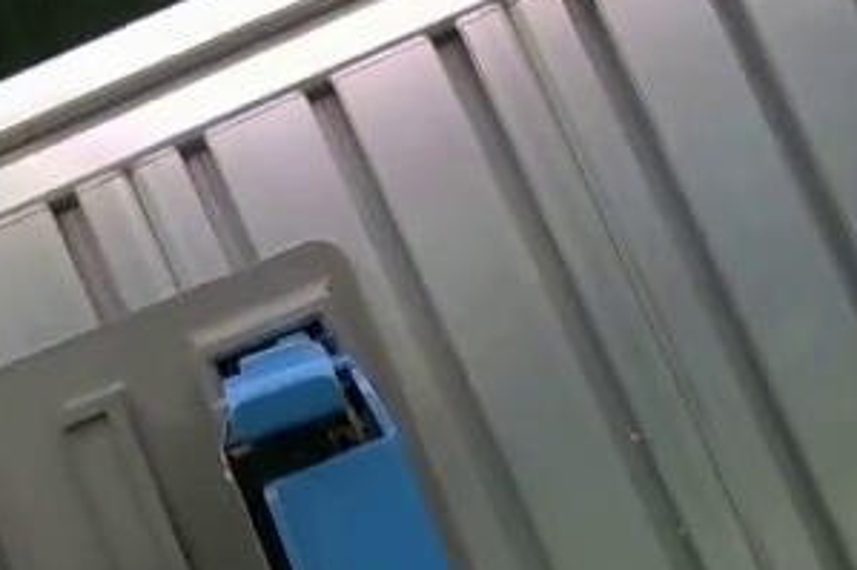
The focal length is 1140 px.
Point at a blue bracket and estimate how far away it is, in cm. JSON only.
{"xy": [356, 534], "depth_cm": 16.2}
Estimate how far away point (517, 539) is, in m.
0.322
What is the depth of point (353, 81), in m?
0.327
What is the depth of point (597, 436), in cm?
32.4
